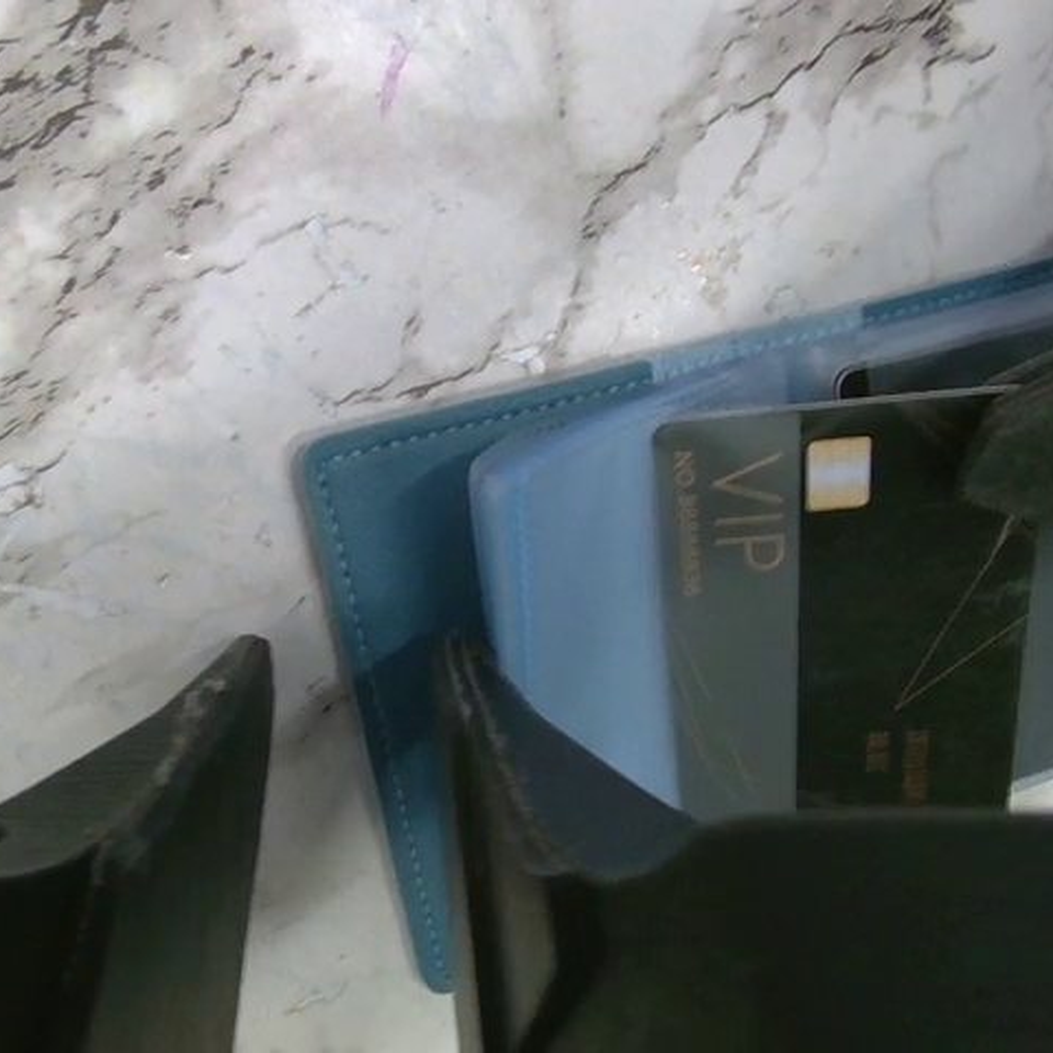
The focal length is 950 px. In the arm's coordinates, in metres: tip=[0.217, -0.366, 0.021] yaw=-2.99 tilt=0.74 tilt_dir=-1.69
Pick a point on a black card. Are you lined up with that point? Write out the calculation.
Black card: at (847, 582)
Going straight down, the gripper lands at: (348, 648)
Offset right in the image ≈ 0.075 m
Offset up in the image ≈ 0.013 m
Image right, in the arm's axes = (cos(yaw), sin(yaw)) = (cos(-2.99), sin(-2.99)) = (-0.989, -0.151)
Image up, in the arm's axes = (-sin(yaw), cos(yaw)) = (0.151, -0.989)
Move = offset right × image right + offset up × image up = 0.075 × (-0.989, -0.151) + 0.013 × (0.151, -0.989) = (-0.072, -0.024) m
Goal = tip + move = (0.217, -0.366) + (-0.072, -0.024) = (0.145, -0.390) m
Length of the move = √((-0.072)² + (-0.024)²) = 0.076 m
Lined up (within 0.02 m)? 0.076 ≥ 0.02, so no
